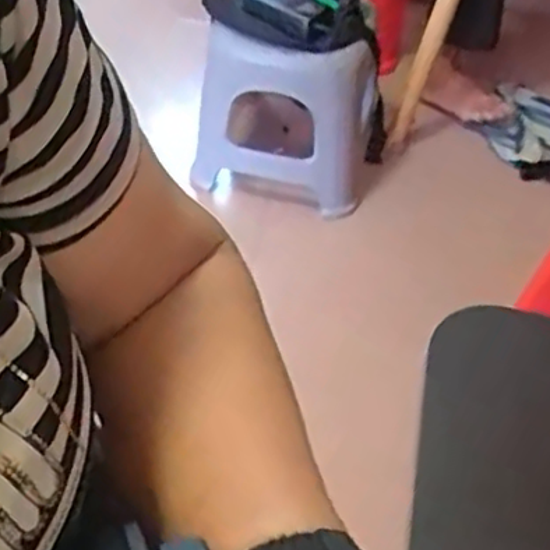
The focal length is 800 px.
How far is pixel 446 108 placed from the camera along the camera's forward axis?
1622 millimetres

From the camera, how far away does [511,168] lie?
5.225 ft

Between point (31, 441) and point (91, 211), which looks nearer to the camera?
point (31, 441)

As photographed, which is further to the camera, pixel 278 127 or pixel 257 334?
pixel 278 127

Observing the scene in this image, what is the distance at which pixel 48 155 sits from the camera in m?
0.245

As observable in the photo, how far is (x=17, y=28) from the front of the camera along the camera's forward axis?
0.708 ft

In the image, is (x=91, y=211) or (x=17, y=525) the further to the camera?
(x=91, y=211)

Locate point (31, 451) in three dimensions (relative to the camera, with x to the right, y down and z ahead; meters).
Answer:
(-0.067, 0.049, 0.221)

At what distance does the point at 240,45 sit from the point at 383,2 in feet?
1.360

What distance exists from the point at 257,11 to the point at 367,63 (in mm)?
196

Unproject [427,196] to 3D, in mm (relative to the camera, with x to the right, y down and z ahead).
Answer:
(271, -141, 1424)

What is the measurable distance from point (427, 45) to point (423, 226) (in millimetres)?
367

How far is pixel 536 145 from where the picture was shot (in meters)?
1.568

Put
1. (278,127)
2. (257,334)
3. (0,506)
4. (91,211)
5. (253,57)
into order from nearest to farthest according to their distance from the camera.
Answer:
(0,506) → (91,211) → (257,334) → (253,57) → (278,127)

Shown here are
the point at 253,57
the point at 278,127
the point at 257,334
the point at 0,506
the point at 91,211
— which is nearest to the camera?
the point at 0,506

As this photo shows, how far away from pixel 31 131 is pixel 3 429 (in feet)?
0.285

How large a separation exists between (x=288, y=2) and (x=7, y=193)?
1.091 m

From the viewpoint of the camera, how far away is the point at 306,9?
1.239m

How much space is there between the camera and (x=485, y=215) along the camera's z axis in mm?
1368

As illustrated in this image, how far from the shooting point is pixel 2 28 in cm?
21.1

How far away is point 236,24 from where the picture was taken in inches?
50.04

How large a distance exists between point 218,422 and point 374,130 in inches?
49.48

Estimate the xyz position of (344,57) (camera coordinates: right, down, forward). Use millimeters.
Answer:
(108, -340, 1235)
